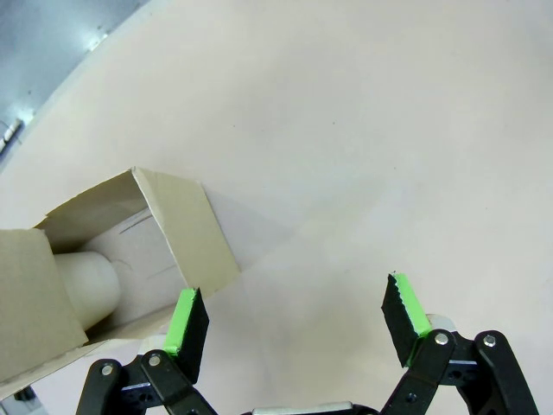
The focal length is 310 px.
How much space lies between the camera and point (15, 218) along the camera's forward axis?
285 mm

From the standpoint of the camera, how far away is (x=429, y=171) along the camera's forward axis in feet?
0.749

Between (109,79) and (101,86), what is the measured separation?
0.011m

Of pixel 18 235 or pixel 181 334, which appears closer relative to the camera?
pixel 181 334

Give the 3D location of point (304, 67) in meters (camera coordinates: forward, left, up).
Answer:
(0.246, -0.024, 0.123)

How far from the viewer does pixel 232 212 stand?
24.9cm

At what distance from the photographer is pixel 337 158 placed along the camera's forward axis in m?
0.239

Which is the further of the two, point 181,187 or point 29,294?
point 181,187

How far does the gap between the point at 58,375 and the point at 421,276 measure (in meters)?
0.400

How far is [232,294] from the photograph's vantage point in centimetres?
24.6

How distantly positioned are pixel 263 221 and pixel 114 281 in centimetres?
14.9

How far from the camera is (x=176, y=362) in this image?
9.7 centimetres

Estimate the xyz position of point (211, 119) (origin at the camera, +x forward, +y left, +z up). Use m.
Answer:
(0.254, 0.055, 0.078)

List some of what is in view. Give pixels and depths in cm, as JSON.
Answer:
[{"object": "bench", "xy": [388, 130], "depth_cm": 23.4}, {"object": "carrier", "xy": [181, 233], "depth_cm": 17.7}]

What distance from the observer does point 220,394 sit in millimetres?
243

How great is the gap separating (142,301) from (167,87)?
195 millimetres

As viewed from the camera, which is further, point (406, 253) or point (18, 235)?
point (406, 253)

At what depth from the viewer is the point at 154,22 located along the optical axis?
26.9cm
